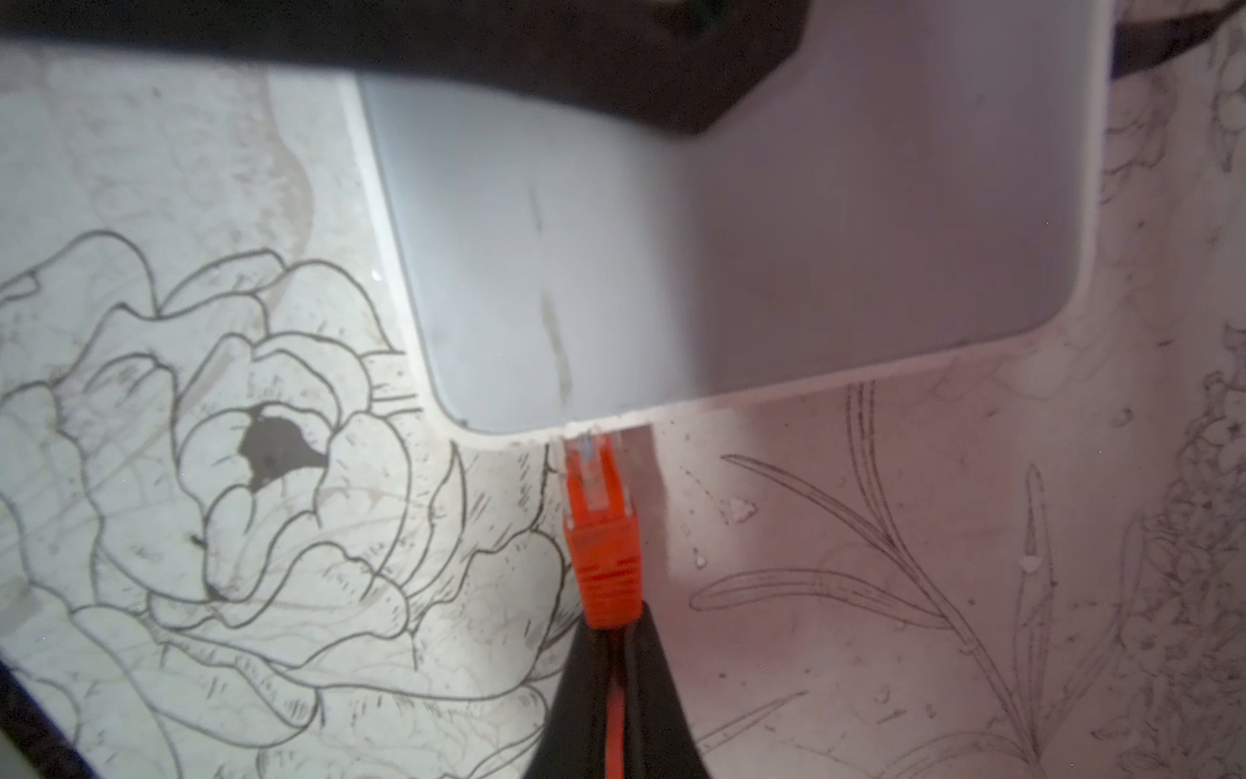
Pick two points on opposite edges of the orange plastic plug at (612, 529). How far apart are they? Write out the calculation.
Actual size ≈ 1.2 cm
Endpoints: (567, 540), (637, 523)
Apparent size = √((637 − 567)² + (540 − 523)²) = 72 px
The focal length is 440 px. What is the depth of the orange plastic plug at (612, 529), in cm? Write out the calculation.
Depth = focal length × actual size ÷ apparent size = 440 × 1.2 ÷ 72 = 7.3 cm
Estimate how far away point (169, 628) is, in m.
0.092
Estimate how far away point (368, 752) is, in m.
0.102
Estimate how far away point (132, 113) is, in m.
0.072
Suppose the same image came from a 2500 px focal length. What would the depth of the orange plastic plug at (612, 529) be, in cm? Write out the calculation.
Depth = focal length × actual size ÷ apparent size = 2500 × 1.2 ÷ 72 = 41.7 cm
